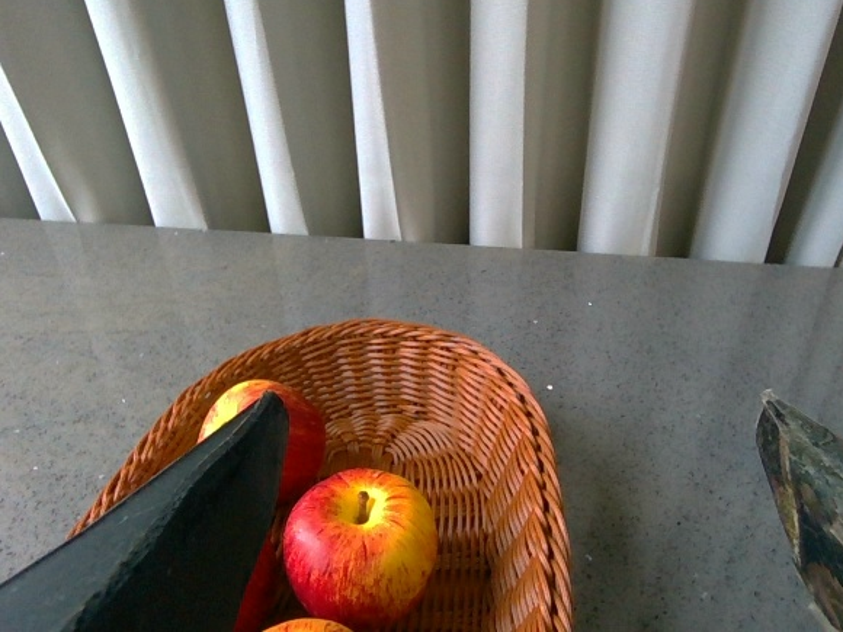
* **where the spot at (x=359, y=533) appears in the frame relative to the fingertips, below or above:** below
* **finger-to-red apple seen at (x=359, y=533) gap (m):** 0.189
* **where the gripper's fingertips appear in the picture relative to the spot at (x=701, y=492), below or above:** above
